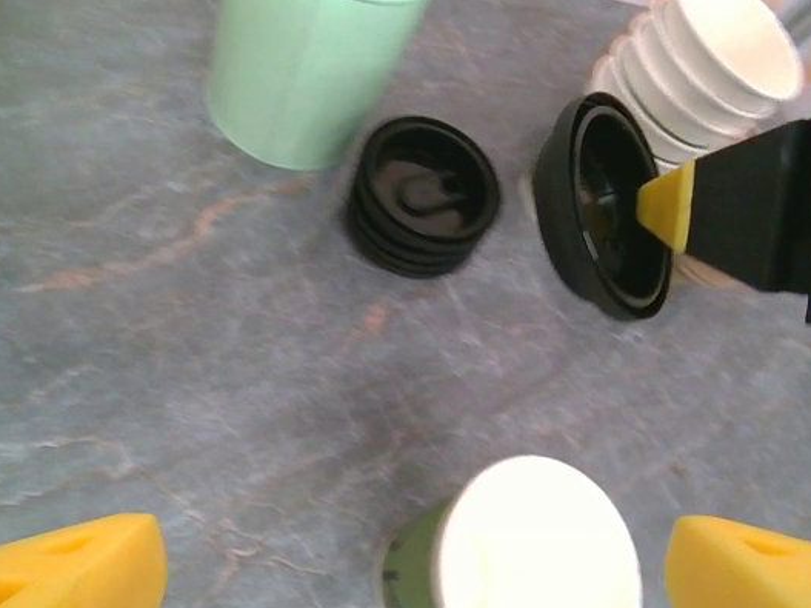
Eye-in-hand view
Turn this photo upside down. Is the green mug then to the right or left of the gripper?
Right
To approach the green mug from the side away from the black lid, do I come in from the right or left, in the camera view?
Left
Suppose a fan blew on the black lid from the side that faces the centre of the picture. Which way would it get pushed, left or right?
Right
